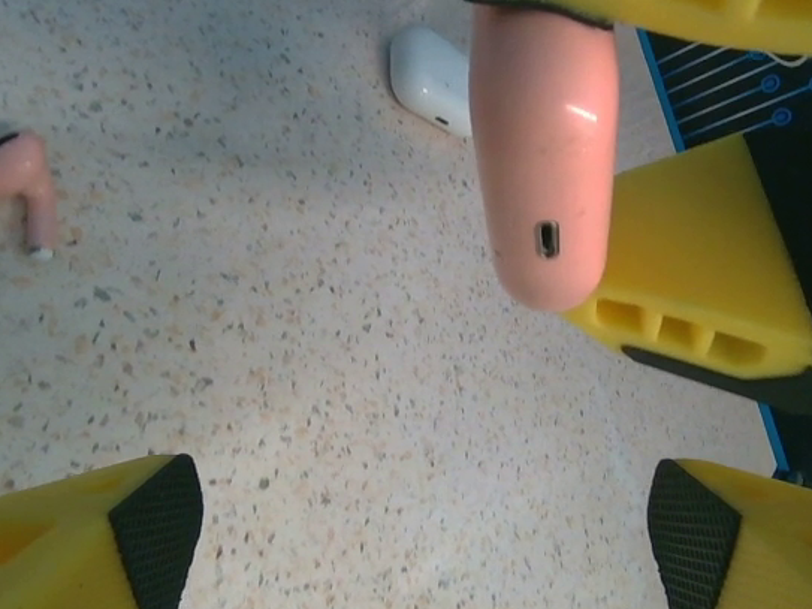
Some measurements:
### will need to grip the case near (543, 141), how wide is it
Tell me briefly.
0.8in, roughly.

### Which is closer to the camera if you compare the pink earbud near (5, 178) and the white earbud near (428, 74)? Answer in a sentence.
Pretty sure it's the pink earbud.

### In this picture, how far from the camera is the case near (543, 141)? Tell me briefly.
Roughly 3.1in from the viewpoint.

